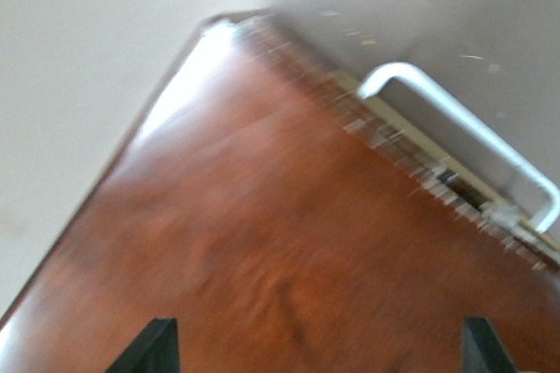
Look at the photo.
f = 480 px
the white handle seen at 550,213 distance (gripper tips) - 412 mm
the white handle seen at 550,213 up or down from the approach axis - down
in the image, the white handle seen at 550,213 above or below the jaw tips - above
